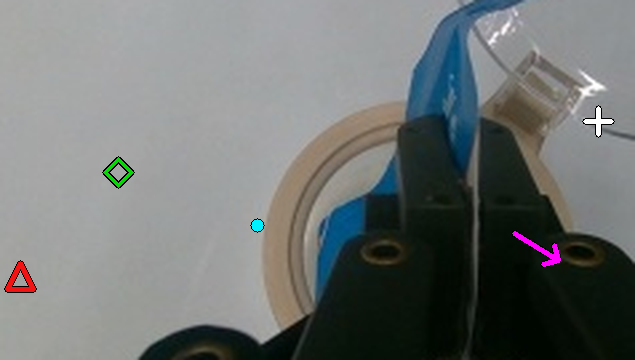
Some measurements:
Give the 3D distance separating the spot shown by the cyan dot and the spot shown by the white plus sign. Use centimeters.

15

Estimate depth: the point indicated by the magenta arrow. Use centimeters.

7

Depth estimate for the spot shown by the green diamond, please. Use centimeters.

25

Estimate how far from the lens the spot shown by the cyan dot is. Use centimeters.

24

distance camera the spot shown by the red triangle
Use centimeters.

24

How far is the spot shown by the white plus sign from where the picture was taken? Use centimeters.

13

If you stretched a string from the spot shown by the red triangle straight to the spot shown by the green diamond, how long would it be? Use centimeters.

5

